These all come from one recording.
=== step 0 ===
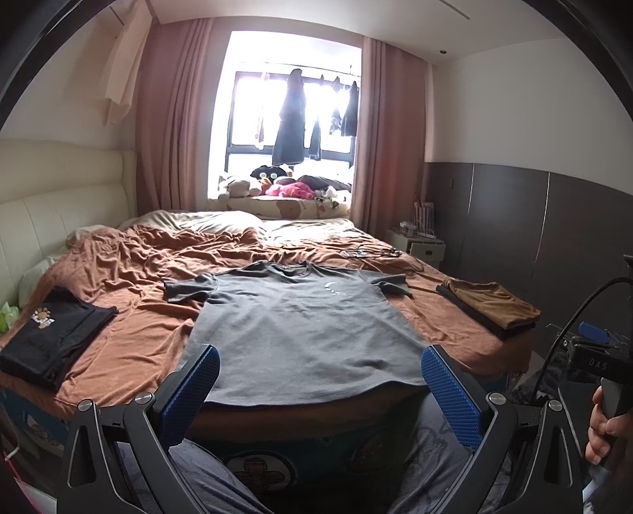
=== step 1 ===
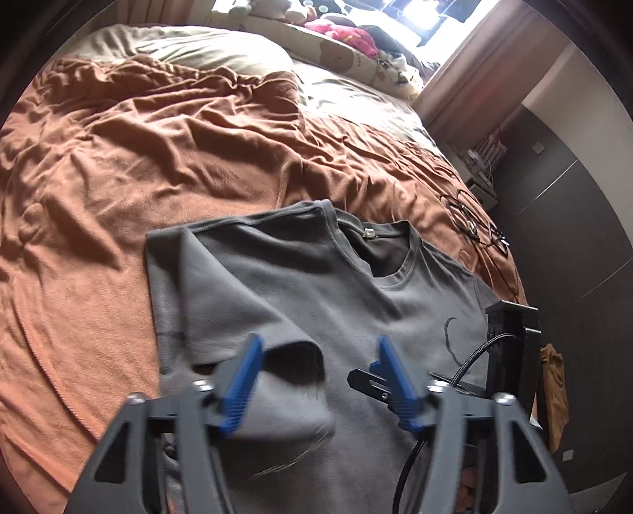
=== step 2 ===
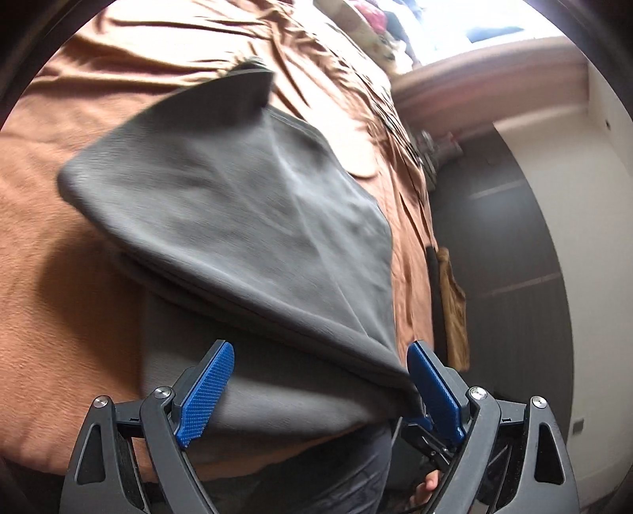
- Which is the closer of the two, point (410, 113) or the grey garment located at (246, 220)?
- the grey garment located at (246, 220)
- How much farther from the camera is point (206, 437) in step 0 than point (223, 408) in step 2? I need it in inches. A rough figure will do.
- 8 in
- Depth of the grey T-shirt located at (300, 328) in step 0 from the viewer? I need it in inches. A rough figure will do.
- approx. 23 in
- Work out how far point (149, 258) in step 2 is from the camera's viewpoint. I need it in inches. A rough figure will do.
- approx. 4 in
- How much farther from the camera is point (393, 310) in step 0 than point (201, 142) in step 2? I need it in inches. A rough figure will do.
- 21 in
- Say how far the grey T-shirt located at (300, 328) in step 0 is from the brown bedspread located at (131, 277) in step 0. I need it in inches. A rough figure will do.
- approx. 27 in
